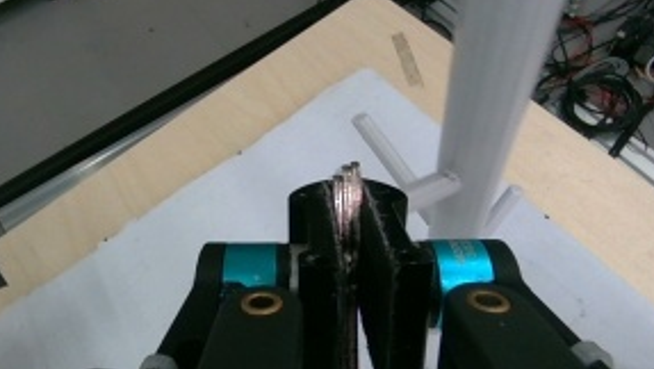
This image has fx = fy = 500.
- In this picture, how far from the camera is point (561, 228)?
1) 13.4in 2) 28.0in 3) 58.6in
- 1) 13.4in
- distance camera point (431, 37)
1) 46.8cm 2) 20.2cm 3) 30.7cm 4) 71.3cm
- 1) 46.8cm
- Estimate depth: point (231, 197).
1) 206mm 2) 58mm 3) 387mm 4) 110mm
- 3) 387mm
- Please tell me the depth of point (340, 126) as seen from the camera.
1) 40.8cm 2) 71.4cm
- 1) 40.8cm
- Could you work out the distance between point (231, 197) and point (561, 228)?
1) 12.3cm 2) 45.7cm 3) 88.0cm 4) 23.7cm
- 4) 23.7cm
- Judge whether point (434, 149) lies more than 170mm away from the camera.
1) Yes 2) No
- 1) Yes
